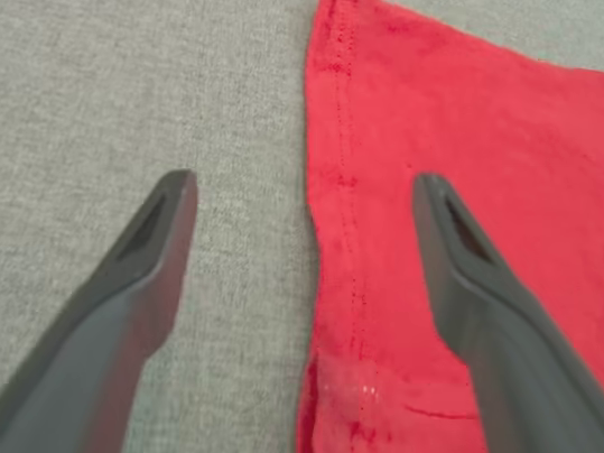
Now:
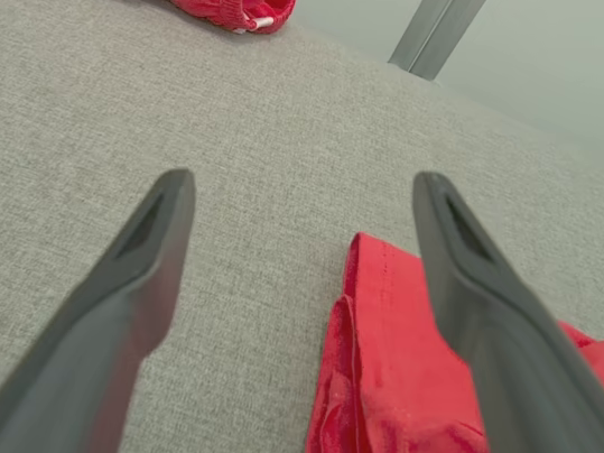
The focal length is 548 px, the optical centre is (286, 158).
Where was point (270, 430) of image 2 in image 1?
[248, 422]
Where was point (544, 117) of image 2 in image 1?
out of view
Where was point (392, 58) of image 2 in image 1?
out of view
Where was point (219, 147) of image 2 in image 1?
[138, 31]
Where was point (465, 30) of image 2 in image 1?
out of view
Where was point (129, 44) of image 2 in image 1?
out of view
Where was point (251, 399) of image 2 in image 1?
[219, 388]
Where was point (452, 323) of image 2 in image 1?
on the gripper
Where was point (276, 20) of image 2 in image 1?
out of view
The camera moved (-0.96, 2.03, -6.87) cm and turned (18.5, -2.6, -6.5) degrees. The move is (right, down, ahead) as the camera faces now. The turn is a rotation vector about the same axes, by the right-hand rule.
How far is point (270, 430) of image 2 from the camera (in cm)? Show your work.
In image 1: (248, 422)
Lens distortion: small
With the camera's turn undone = (248, 422) rotated by (-18.5, 2.6, 6.5) degrees = (218, 682)
Parallax in y = 682 - 430 = 252 px
Pixels from centre = 682 - 158 = 524 px
Depth = (focal length * move down - pixels from centre * move ahead) / parallax = (548 * 2.03 - 524 * (-6.87)) / 252 = (1112.44 - (-3599.88)) / 252 = 4712.32 / 252 = 18.7 cm
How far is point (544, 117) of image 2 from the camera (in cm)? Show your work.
In image 1: out of view, so can't triangulate
Depth by eye ≈ 78.8 cm
